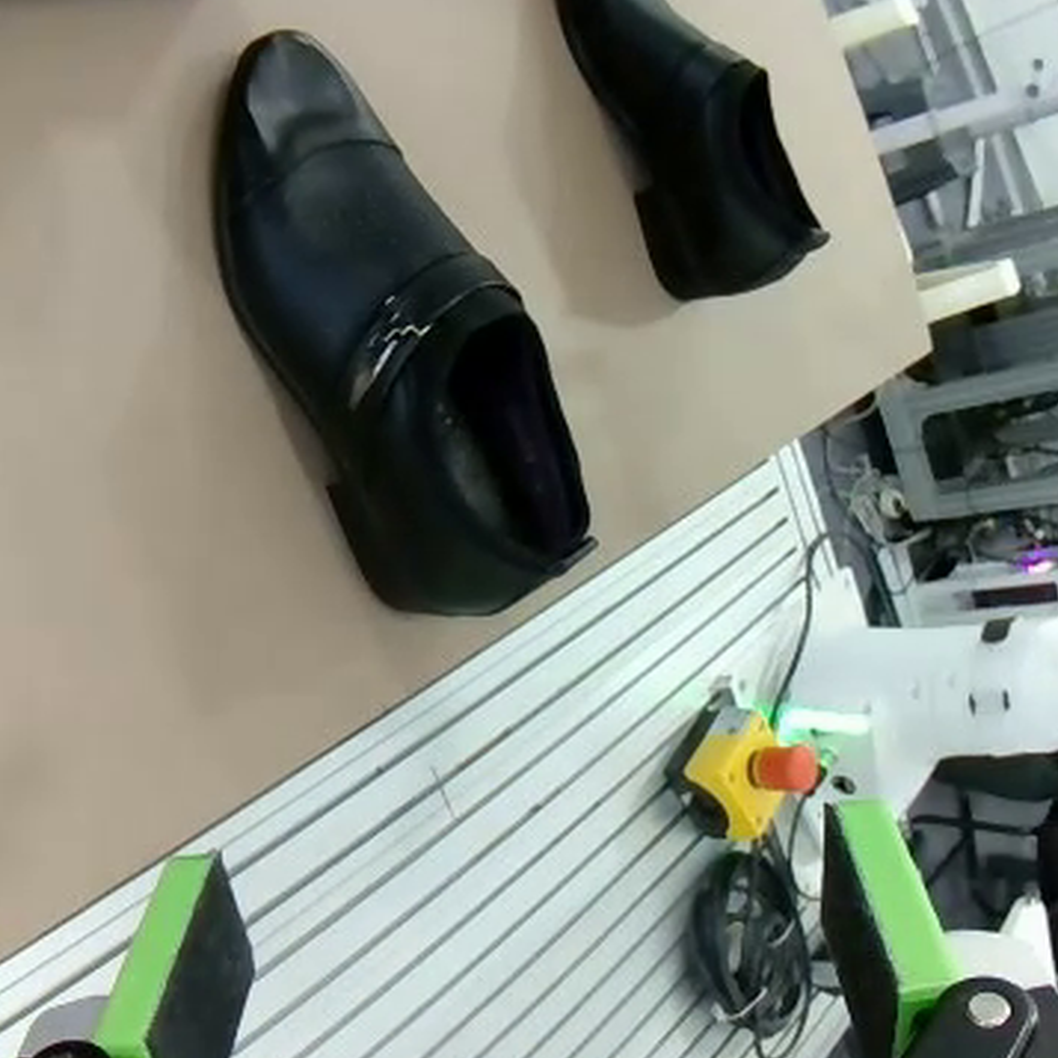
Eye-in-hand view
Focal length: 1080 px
I'd like to know the width of the black shoe at (389, 327). (Unit: centimetres) Round it.
10cm
Distance of the black shoe at (389, 327) from the lens? (Unit: centimetres) Round it.
41cm
